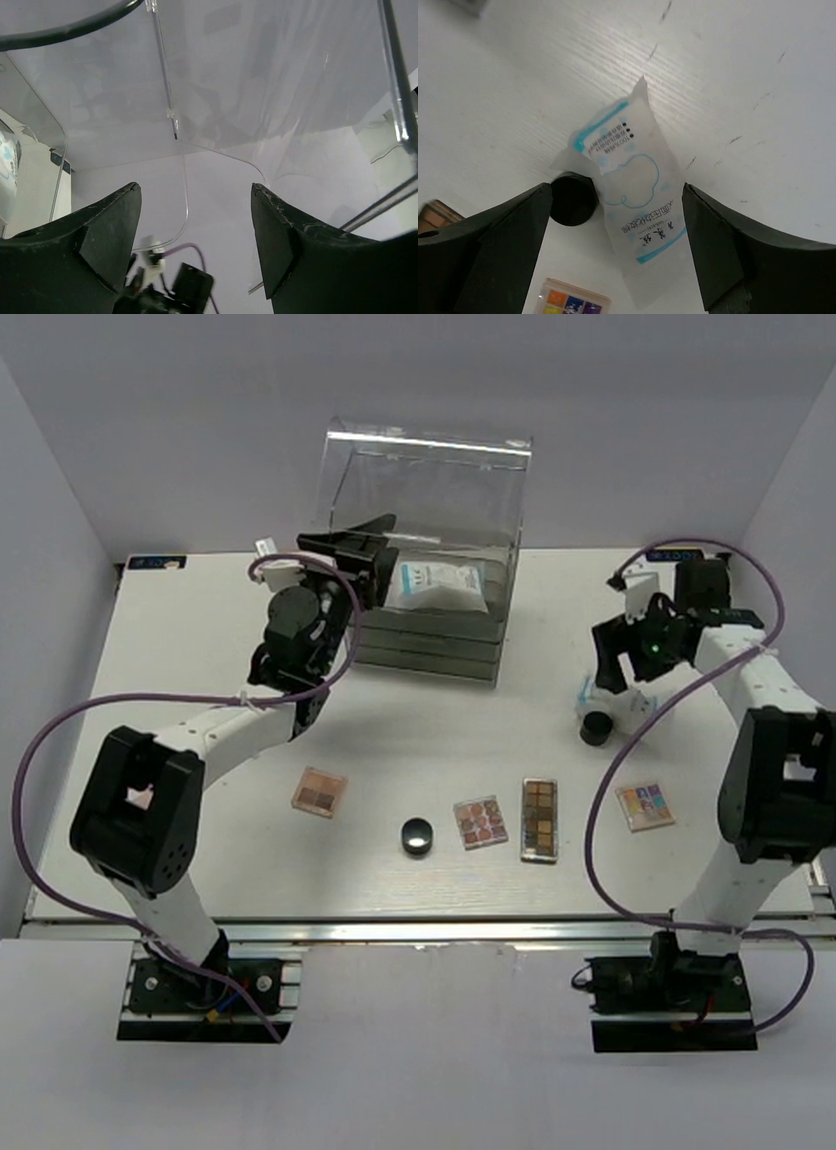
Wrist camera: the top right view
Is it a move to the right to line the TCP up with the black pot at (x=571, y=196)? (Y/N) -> N
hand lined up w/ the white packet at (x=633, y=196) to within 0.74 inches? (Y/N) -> N
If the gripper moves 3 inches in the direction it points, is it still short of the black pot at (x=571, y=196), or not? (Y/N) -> N
